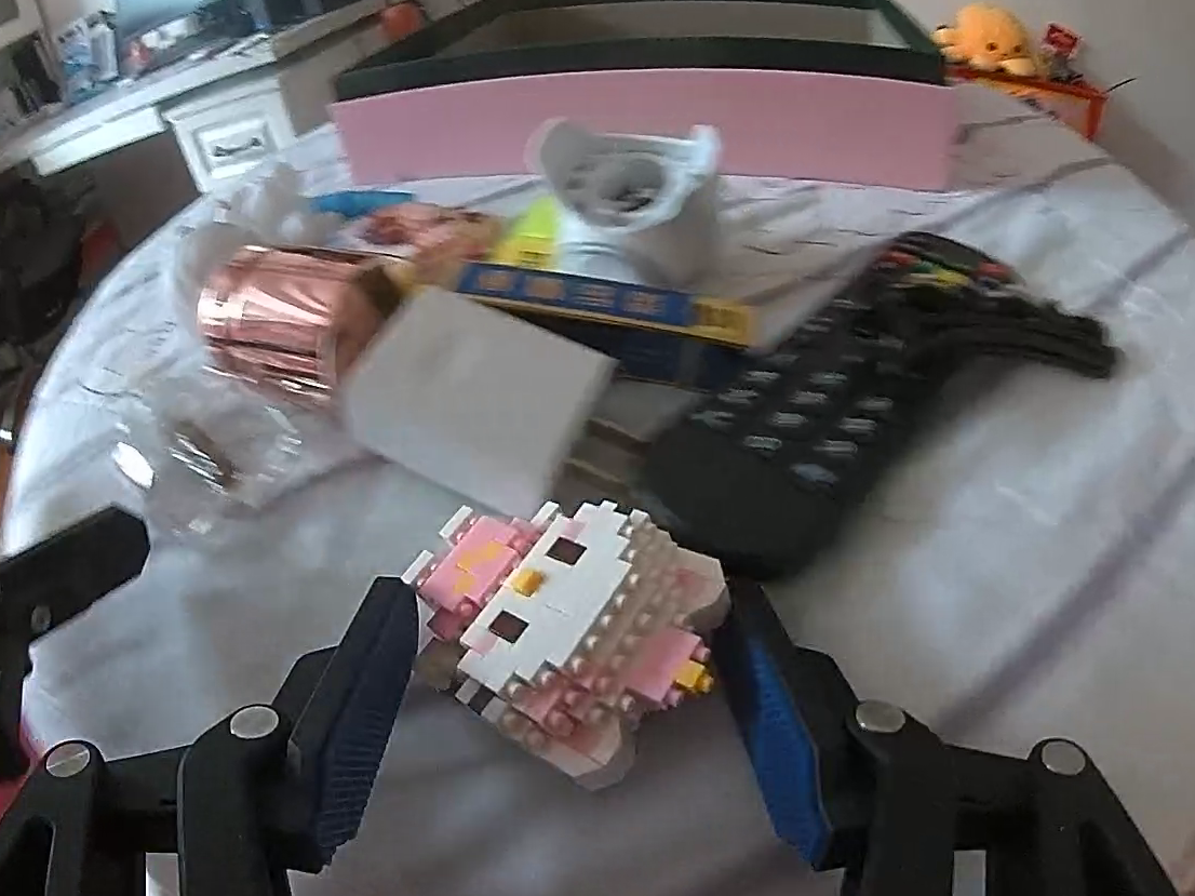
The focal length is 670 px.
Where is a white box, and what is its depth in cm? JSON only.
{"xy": [478, 400], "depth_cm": 13.8}
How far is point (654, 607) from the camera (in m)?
0.10
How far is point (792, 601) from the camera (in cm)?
11.7
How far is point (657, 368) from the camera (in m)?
0.16
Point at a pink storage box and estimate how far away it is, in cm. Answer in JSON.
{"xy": [650, 119], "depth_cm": 25.4}
